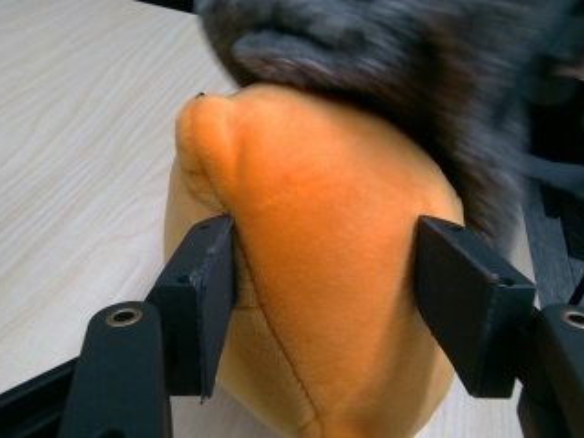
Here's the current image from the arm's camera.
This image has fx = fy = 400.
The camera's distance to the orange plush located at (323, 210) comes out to 9.3 centimetres.
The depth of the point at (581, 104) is 31.2 centimetres.
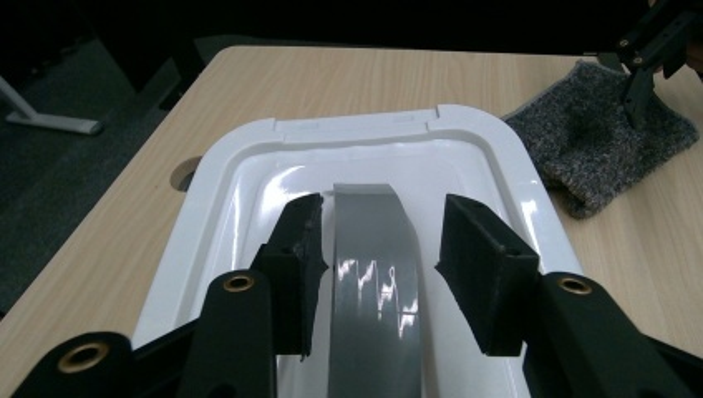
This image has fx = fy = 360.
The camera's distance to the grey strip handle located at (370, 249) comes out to 9.2 centimetres.
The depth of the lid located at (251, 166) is 19.6 centimetres.
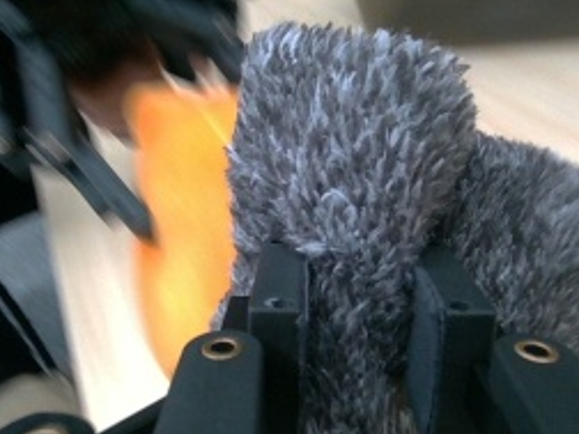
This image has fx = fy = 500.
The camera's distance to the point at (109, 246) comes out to 32.5 centimetres.
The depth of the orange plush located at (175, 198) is 16.4 centimetres.
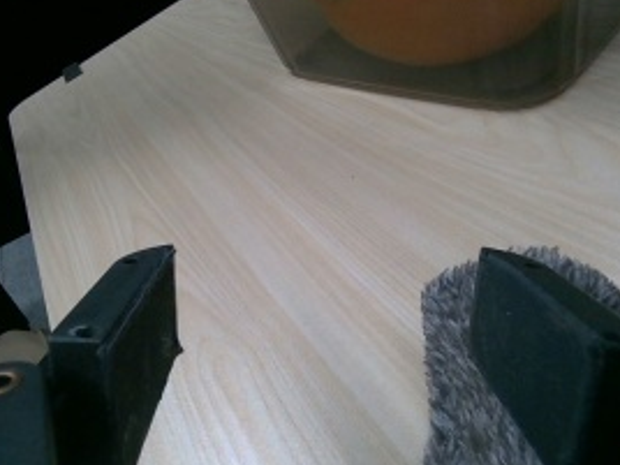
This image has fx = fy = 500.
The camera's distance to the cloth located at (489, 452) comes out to 12.1 centimetres.
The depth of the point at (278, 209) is 26.3 centimetres.
